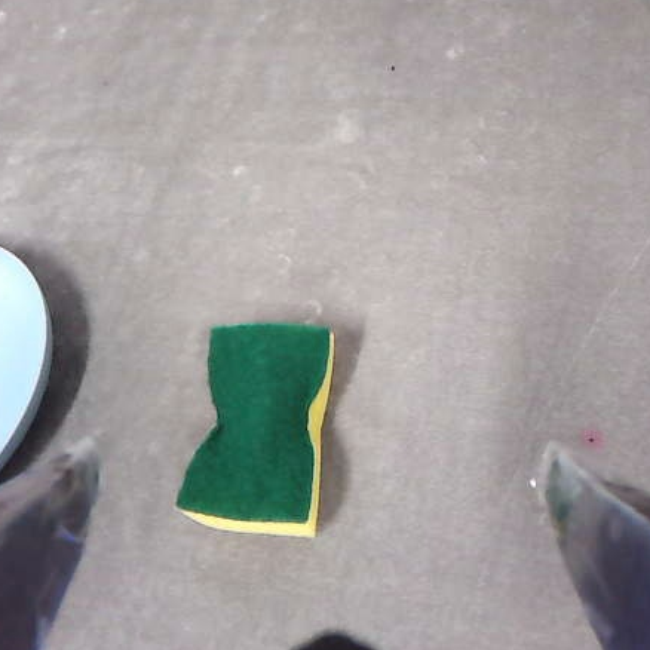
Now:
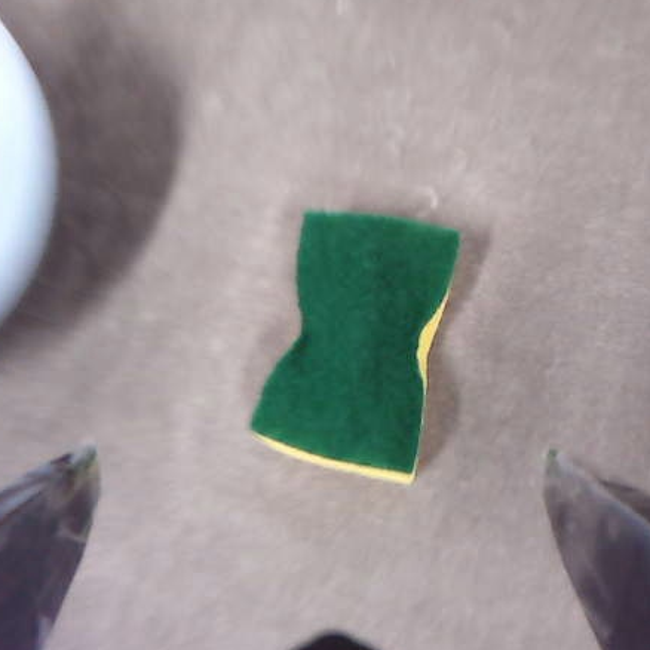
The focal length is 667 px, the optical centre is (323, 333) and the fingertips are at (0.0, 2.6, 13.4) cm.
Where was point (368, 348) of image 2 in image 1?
[265, 426]
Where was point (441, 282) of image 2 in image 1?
[319, 368]
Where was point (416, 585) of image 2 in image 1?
[328, 623]
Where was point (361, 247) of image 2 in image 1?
[254, 348]
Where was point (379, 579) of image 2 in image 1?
[297, 624]
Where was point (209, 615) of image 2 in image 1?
out of view
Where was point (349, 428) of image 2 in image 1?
[254, 491]
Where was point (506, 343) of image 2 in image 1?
[383, 412]
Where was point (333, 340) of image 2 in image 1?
[238, 424]
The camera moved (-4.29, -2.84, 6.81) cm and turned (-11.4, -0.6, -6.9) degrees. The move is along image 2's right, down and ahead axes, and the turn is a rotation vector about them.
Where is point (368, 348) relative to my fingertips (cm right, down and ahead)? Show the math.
Match in image 1: (265, 426)
Lens distortion: small
With the camera's turn undone = (265, 426) rotated by (11.4, 0.6, 6.9) degrees = (270, 286)
Parallax in x = 270 − 368 = -98 px
Pixels from centre = 270 − 323 = -53 px
Depth = (focal length × move right − pixels from centre × move ahead) ÷ parallax = (667 × (-4.29) − (-53) × 6.81) ÷ (-98) = (-2861.43 − (-360.93)) ÷ (-98) = -2500.5 ÷ (-98) = 25.5 cm
Right of the camera = (x − centre x) × depth ÷ focal length = (368 − 323) × 25.5 ÷ 667 = 1.7 cm
Down from the camera = (y − centre y) × depth ÷ focal length = (348 − 333) × 25.5 ÷ 667 = 0.6 cm
From the fingertips = (right, down, depth) − fingertips = (1.7, 0.6, 25.5) − (0.0, 2.6, 13.4) = (1.7, -2.0, 12.1) cm
Is that point where the fingertips would close? no
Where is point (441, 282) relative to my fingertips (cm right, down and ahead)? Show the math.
Match in image 1: (319, 368)
Lens distortion: small
With the camera's turn undone = (319, 368) rotated by (11.4, 0.6, 6.9) degrees = (330, 235)
Parallax in x = 330 − 441 = -111 px
Pixels from centre = 330 − 323 = 7 px
Depth = (focal length × move right − pixels from centre × move ahead) ÷ parallax = (667 × (-4.29) − 7 × 6.81) ÷ (-111) = (-2861.43 − 47.67) ÷ (-111) = -2909.1 ÷ (-111) = 26.2 cm
Right of the camera = (x − centre x) × depth ÷ focal length = (441 − 323) × 26.2 ÷ 667 = 4.6 cm
Down from the camera = (y − centre y) × depth ÷ focal length = (282 − 333) × 26.2 ÷ 667 = -2.0 cm
From the fingertips = (right, down, depth) − fingertips = (4.6, -2.0, 26.2) − (0.0, 2.6, 13.4) = (4.6, -4.6, 12.8) cm
Is that point where the fingertips would close? no
